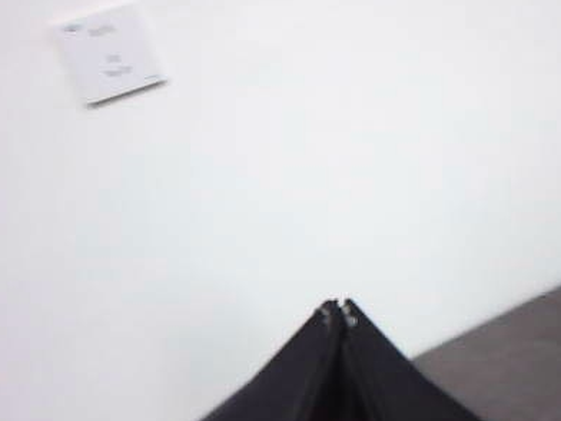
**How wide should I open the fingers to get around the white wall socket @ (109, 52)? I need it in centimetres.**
approximately 8.9 centimetres

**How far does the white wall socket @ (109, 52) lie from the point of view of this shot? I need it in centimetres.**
approximately 68.5 centimetres

